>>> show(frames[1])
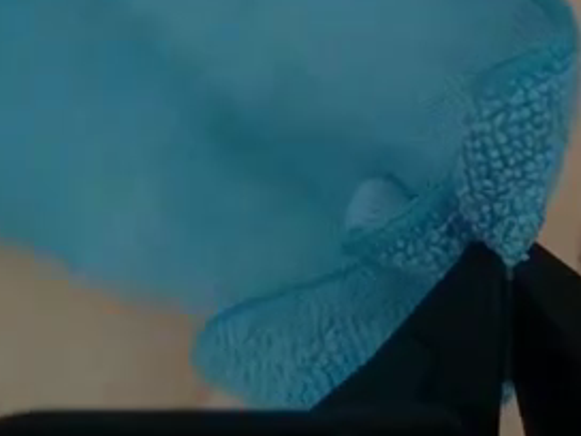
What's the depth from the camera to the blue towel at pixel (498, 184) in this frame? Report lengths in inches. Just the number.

4.1

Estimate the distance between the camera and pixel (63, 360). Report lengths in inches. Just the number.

12.9

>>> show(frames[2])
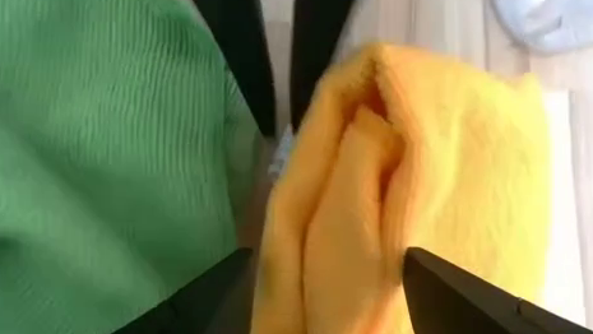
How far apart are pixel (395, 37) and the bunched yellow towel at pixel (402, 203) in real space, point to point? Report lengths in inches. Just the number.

4.2

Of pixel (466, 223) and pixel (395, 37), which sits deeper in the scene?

pixel (395, 37)

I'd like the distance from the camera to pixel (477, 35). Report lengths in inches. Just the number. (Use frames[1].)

12.6

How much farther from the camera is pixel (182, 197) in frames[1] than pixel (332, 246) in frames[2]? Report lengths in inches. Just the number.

8.4

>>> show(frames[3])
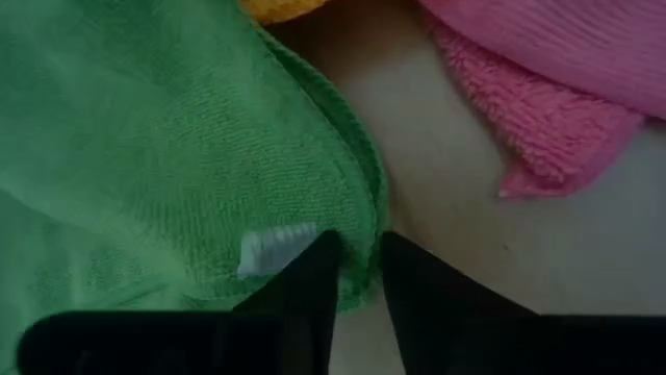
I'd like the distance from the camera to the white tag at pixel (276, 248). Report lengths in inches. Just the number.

4.4

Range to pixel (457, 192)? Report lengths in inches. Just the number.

4.1

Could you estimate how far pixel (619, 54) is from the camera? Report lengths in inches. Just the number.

3.4

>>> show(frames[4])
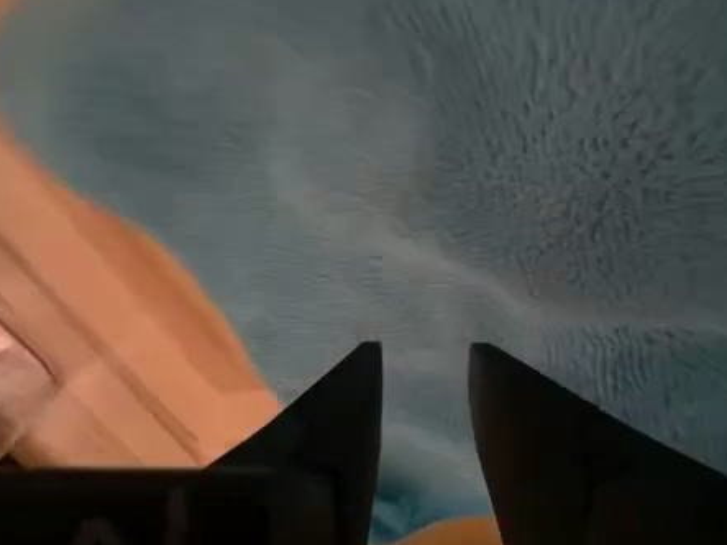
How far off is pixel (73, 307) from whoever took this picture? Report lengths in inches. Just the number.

8.5

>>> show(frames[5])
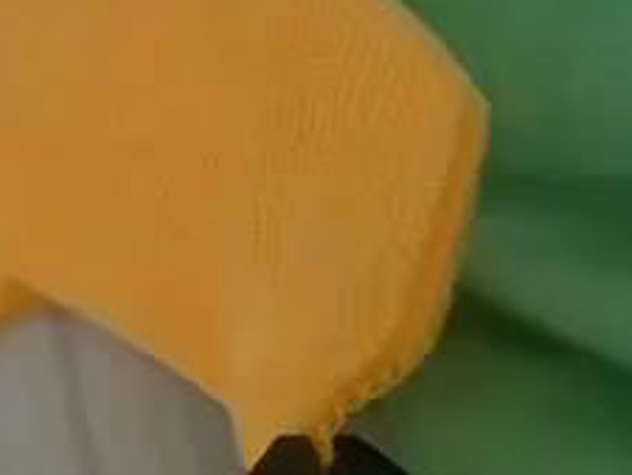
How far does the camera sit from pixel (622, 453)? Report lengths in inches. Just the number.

6.1

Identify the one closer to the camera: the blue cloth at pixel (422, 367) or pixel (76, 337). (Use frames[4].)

blue cloth at pixel (422, 367)

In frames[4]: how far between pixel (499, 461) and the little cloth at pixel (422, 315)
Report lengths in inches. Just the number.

2.3

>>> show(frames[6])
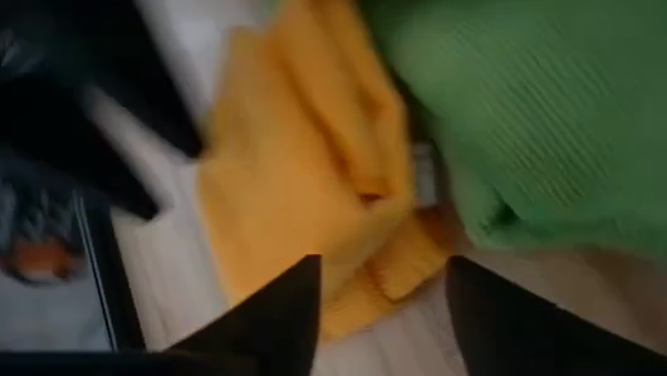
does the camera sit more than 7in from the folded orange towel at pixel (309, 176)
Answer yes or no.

No.

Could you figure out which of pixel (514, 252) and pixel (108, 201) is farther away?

pixel (108, 201)

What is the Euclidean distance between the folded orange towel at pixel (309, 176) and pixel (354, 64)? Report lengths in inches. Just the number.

1.5

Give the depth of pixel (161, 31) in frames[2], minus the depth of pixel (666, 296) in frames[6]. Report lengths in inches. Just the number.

1.8

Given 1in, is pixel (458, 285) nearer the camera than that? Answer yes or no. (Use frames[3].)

No.

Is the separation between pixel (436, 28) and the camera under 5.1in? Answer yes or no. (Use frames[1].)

No.

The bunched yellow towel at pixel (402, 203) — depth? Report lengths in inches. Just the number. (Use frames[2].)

4.1

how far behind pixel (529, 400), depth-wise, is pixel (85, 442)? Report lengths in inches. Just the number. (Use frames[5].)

1.2

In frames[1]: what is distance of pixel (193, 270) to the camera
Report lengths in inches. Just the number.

12.8

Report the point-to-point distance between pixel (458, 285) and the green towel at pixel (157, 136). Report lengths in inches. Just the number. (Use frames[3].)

4.4

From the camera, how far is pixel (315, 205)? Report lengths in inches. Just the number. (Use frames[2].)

4.4

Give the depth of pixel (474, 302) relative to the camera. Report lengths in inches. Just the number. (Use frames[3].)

2.4

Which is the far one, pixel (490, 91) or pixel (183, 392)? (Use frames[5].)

pixel (183, 392)

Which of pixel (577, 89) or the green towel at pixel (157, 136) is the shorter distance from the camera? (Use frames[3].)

pixel (577, 89)

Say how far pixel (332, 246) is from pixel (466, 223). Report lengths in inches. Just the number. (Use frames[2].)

1.8

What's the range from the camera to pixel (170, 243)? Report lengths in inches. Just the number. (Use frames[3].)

4.6

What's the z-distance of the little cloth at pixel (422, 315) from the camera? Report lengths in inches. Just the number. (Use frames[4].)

5.5

